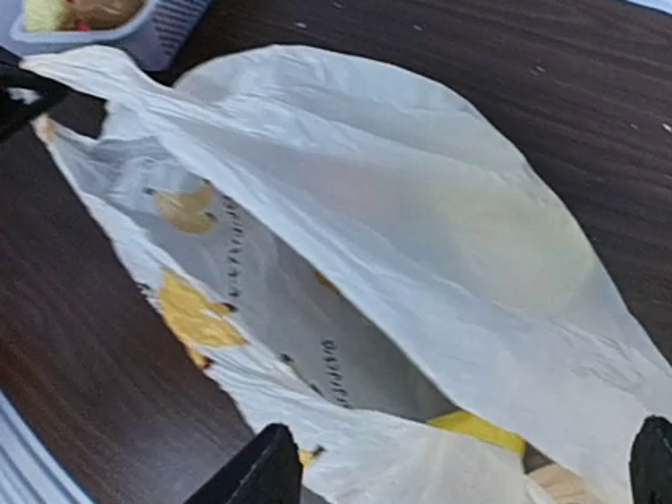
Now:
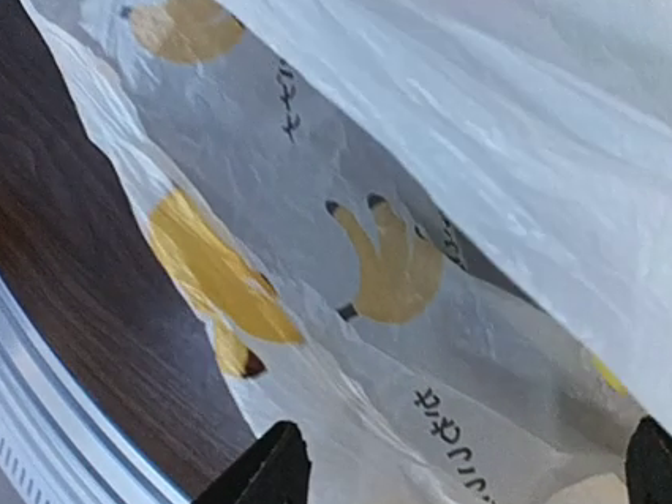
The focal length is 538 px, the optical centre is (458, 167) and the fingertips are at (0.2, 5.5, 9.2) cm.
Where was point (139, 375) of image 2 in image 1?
[128, 479]
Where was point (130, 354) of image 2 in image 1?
[120, 464]
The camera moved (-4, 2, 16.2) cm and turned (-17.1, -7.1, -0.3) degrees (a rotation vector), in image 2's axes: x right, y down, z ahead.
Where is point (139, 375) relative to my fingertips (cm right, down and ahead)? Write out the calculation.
Same point in image 1: (128, 479)
Lens distortion: too large to triangulate
Depth ~ 26.0 cm
Right of the camera ~ -18.6 cm
Down from the camera ~ 12.2 cm
From the fingertips = (right, down, depth) - fingertips = (-18.6, 12.2, 26.0) - (0.2, 5.5, 9.2) = (-18.8, 6.7, 16.8) cm
If I closed now, would that point be between the fingertips? no
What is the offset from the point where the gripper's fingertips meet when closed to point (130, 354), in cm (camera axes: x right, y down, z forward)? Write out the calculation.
Same point in image 1: (120, 464)
Lens distortion: too large to triangulate
Depth ~ 26.4 cm
Right of the camera ~ -19.4 cm
Down from the camera ~ 11.1 cm
From the fingertips = (right, down, depth) - fingertips = (-19.4, 11.1, 26.4) - (0.2, 5.5, 9.2) = (-19.6, 5.6, 17.2) cm
If I closed now, would that point be between the fingertips? no
